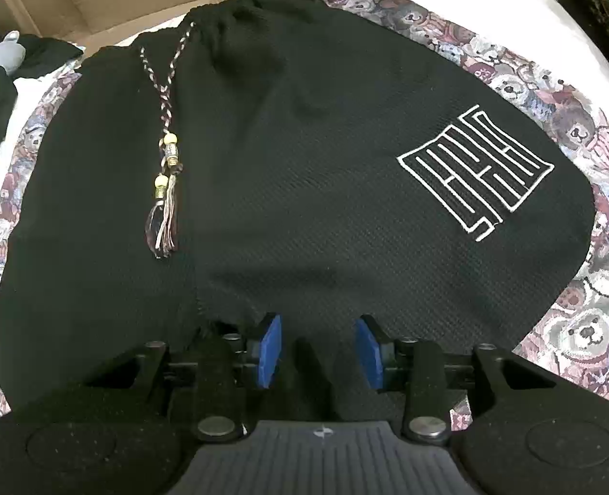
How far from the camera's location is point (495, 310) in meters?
0.169

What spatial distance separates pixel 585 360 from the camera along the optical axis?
0.145 m

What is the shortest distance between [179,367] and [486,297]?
6.13 inches

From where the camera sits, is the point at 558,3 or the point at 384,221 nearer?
the point at 384,221

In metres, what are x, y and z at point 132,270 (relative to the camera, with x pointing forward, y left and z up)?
(0.237, 0.124, -0.017)

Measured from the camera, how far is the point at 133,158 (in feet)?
0.917

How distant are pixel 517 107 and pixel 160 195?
0.277 metres

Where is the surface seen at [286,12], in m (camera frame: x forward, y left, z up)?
(0.308, 0.022, 0.238)

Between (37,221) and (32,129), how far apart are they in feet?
0.522

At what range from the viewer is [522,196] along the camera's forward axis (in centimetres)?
18.7

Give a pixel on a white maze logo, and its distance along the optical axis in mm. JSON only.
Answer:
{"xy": [475, 171], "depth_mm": 201}

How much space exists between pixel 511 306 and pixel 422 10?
0.910ft

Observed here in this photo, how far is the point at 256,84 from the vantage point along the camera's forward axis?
27.5 cm

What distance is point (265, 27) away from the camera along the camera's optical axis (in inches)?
11.80

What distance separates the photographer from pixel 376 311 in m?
0.185

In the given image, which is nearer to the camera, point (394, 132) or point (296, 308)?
point (296, 308)

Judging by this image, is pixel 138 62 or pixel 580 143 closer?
pixel 580 143

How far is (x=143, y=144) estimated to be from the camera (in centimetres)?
28.2

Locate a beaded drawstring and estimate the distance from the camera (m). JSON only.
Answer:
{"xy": [167, 162], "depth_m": 0.261}
